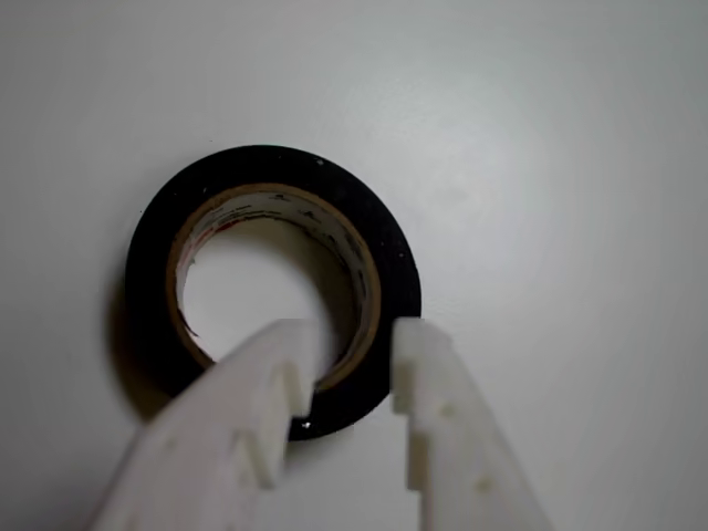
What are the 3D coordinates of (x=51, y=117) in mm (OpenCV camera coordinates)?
(-170, -85, 153)

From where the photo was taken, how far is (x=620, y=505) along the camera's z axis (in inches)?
7.19

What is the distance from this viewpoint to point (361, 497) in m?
0.155

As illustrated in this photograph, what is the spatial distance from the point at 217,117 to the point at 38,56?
4.29 inches

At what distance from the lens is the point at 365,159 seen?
18.2 centimetres

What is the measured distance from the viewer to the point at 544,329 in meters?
0.187

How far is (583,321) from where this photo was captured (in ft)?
0.629

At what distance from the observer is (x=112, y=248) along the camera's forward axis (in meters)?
0.153

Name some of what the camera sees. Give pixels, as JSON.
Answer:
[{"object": "black tape roll", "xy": [371, 237]}]

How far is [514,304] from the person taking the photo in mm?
186

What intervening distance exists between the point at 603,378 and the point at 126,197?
33.2cm

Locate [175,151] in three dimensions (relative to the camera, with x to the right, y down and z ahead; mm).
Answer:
(-103, -69, 163)

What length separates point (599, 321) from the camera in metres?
0.194

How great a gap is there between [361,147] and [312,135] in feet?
0.108

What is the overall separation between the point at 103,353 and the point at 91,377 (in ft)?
0.045
